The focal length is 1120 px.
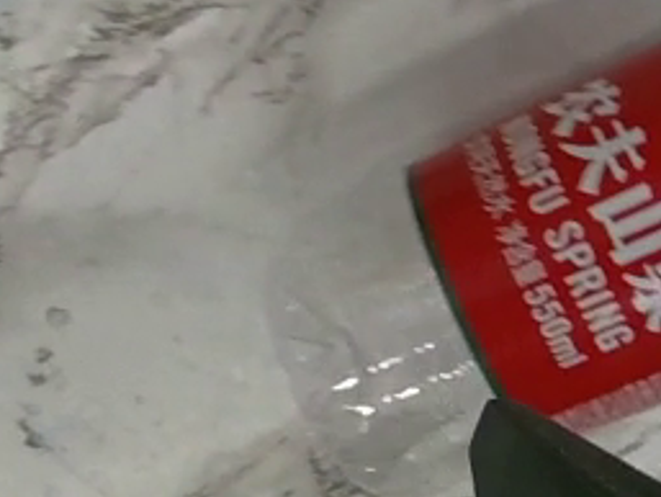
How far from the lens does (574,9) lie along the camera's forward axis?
0.245m

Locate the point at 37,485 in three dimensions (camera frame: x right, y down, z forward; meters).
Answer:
(-0.080, 0.065, 0.295)

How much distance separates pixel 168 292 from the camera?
0.274 meters

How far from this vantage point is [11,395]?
28.7 centimetres

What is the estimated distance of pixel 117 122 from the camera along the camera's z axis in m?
0.262

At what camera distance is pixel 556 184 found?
0.655 feet

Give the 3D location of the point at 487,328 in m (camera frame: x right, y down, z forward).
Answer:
(0.027, 0.014, 0.201)

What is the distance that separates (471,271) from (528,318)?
0.041 feet

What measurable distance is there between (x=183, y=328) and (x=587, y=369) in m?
0.111

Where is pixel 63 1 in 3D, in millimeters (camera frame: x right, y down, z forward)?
(-62, -57, 255)

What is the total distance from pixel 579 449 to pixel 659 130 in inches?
3.41

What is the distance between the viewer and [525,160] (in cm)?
20.5

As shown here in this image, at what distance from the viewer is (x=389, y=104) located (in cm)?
25.4

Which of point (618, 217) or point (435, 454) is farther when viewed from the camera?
point (435, 454)

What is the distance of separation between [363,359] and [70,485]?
9.0cm

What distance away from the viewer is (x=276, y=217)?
0.265 m

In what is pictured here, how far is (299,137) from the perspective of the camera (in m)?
0.259

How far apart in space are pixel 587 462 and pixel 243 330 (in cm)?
16.1

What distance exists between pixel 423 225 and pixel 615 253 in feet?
0.111
